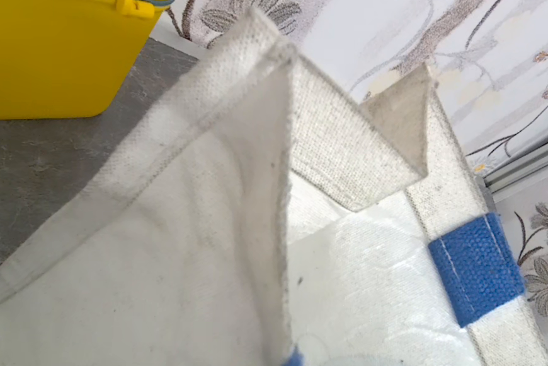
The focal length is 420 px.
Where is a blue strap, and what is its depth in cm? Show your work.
Location: (472, 253)
Endpoints: (443, 283), (512, 255)
Span in pixels = √((512 − 443)² + (283 − 255)²) = 74 px
Physical span ≈ 3.6 cm
Distance = focal length × physical span ÷ span in pixels = 420 × 3.6 ÷ 74 = 20.4 cm
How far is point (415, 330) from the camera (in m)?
0.207
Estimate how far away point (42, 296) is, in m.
0.193
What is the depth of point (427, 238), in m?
0.203
